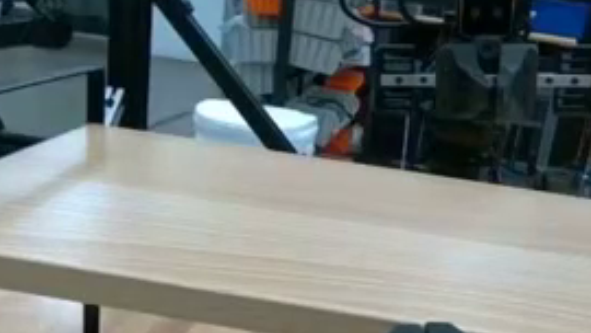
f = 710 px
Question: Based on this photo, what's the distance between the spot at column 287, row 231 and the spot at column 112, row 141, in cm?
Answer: Around 15.1 cm

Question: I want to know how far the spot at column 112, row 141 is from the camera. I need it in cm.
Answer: Around 39.1 cm

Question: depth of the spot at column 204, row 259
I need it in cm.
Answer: Around 24.3 cm

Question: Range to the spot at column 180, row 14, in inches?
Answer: Around 29.5 in

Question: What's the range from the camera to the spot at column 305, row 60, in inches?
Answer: Around 103.0 in

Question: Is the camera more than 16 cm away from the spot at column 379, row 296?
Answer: Yes

